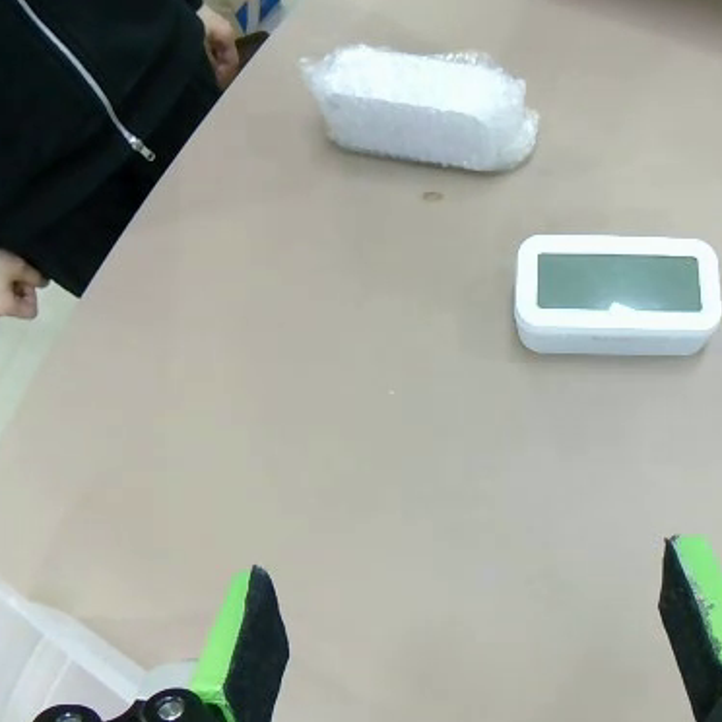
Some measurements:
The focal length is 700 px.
To move the white digital clock at (594, 294) onto the spot where the white casing at (620, 332) is, which way and how far in camera left/right, up/down and forward/back? I need it in mm. Positive means right and up and forward. Format: JSON
Answer: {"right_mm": 15, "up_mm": -25, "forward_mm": -6}
Compared with 200 millimeters, is the white casing at (620, 332) wider? Format: JSON
Answer: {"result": false}
Would the gripper, opening to 40 millimeters, be too small for the white digital clock at (594, 294)? Format: JSON
Answer: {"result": true}
